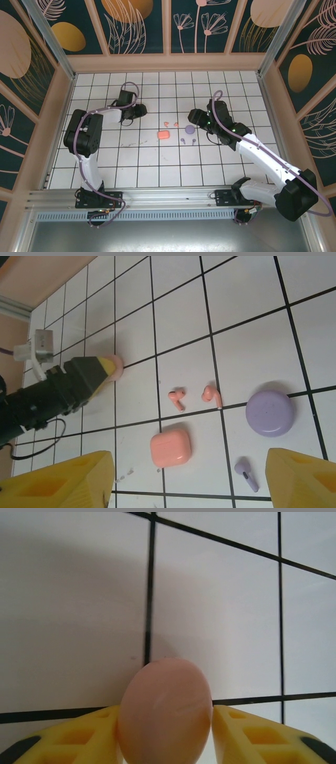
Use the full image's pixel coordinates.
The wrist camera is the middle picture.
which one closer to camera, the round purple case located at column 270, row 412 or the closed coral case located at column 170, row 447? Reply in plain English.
In the depth comparison of the round purple case located at column 270, row 412 and the closed coral case located at column 170, row 447, the closer one is the round purple case.
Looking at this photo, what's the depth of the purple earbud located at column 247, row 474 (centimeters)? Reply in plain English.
The z-distance from the camera to the purple earbud located at column 247, row 474 is 24.7 cm.
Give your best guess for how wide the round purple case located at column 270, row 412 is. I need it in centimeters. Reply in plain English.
The round purple case located at column 270, row 412 has a width of 4.7 cm.
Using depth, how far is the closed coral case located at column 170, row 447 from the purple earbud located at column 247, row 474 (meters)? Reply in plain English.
Taking depth into account, the closed coral case located at column 170, row 447 and the purple earbud located at column 247, row 474 are 0.099 m apart.
